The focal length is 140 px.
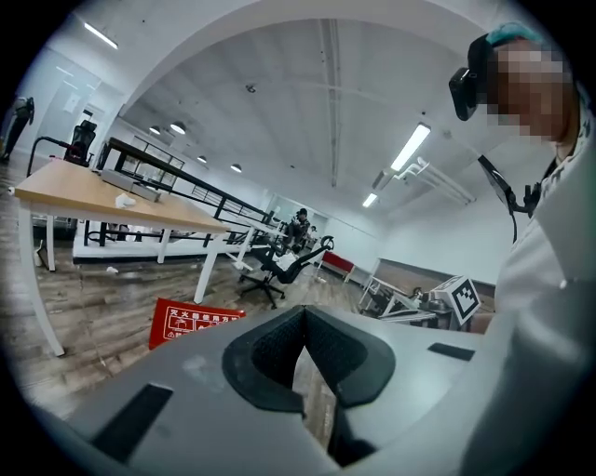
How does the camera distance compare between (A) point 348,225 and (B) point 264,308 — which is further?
(A) point 348,225

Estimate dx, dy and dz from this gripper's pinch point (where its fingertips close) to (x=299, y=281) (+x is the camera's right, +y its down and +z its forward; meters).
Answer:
(-0.049, 0.927, 2.901)

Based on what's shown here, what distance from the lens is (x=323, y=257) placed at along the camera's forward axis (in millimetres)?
5214

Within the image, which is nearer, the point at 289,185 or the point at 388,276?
the point at 388,276

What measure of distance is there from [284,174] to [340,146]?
10.049ft

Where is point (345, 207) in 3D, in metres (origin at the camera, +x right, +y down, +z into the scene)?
(1.792, -1.188, 5.590)

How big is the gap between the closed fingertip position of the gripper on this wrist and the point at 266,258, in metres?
1.473

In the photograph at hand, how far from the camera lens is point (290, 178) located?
5.738 metres

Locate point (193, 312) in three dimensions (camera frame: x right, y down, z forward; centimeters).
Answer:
(-39.2, 27.8, 40.2)

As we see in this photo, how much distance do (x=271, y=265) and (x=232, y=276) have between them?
0.742 metres

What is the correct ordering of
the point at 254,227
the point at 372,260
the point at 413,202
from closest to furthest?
the point at 254,227 < the point at 413,202 < the point at 372,260

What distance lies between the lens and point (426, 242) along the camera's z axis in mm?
2745

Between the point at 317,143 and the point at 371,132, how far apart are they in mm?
1695

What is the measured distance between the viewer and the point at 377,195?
3830 mm

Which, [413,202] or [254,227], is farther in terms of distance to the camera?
[413,202]

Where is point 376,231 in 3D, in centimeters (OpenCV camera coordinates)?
(309.5, -23.1, 540.4)

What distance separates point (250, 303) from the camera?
145.8 cm

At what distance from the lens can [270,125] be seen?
3.561 meters

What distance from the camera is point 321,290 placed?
305.9 centimetres

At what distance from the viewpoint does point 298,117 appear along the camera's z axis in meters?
2.883

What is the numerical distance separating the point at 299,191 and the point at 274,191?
1.057 m

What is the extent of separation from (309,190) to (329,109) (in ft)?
11.674

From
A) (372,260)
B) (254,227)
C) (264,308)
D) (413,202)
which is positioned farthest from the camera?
(372,260)

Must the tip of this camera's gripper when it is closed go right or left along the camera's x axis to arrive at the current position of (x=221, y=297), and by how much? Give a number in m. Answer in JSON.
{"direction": "left", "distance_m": 0.842}

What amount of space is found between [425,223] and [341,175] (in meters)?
3.056

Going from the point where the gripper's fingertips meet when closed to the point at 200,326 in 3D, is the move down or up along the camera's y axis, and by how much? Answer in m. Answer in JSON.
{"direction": "down", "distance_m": 0.259}

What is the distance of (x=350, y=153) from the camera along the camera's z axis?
3.339 m
